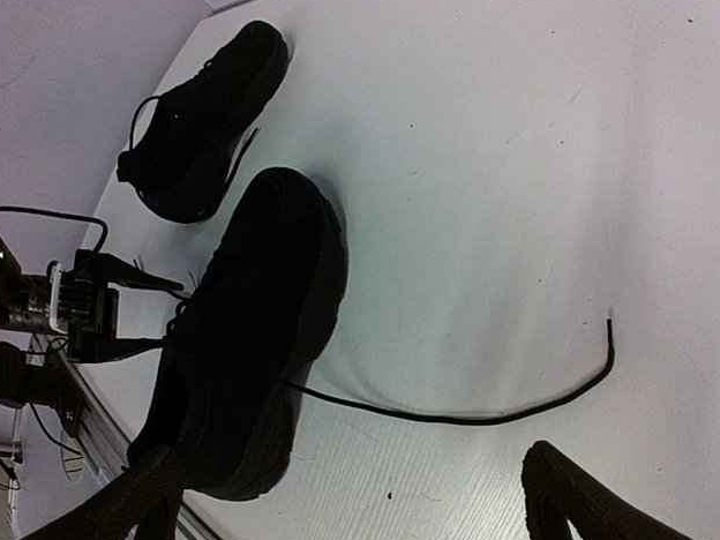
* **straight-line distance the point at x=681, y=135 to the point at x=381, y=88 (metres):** 0.278
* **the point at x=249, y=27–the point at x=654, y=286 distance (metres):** 0.512
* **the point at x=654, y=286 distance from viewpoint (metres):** 0.210
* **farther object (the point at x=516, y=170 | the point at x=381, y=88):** point at x=381, y=88
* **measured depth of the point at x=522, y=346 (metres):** 0.243
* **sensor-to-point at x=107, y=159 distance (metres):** 0.658
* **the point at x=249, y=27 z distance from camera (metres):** 0.430
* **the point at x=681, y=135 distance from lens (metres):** 0.220
